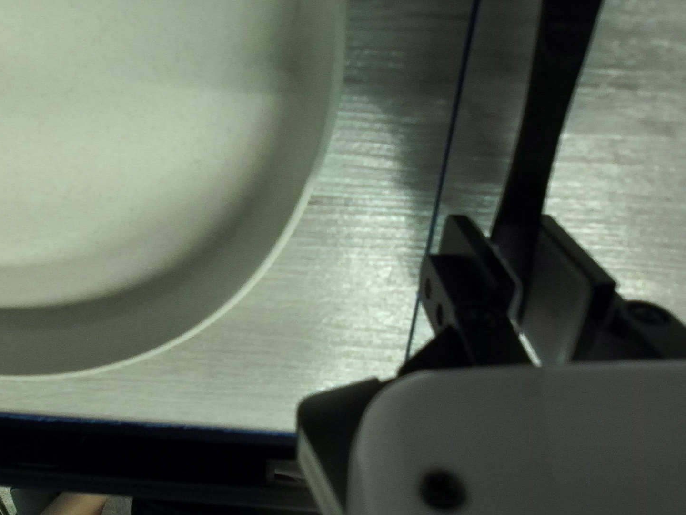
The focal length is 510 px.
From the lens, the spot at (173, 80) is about 15 cm away.
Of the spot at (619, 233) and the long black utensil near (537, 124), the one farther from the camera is the spot at (619, 233).
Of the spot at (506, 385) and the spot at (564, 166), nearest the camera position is the spot at (506, 385).
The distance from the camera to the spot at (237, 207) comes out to 17 cm.
